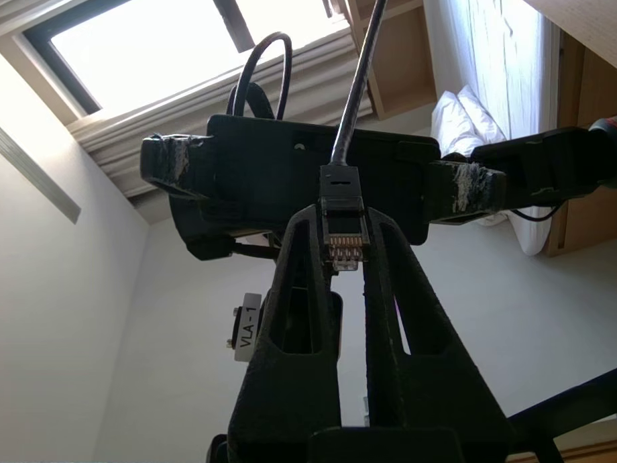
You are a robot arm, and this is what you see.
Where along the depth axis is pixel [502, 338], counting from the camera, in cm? It's roughly 193.2 cm from the lens.
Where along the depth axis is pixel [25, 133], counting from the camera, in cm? It's roughly 244.9 cm from the lens.
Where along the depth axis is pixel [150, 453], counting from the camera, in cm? It's roughly 210.4 cm from the lens.
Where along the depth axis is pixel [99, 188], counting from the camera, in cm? It's roughly 296.4 cm from the lens.
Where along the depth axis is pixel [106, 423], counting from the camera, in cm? It's roughly 230.6 cm from the lens.
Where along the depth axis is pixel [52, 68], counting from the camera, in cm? It's roughly 277.9 cm from the lens.
